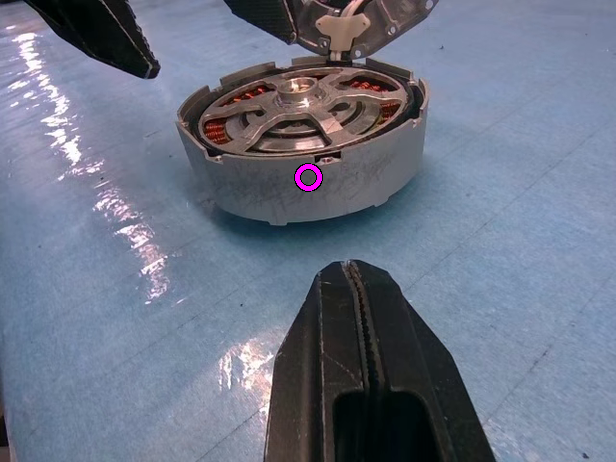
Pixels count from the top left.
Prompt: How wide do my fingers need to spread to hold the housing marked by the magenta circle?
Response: 0.092 m

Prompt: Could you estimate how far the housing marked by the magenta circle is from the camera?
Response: 0.131 m

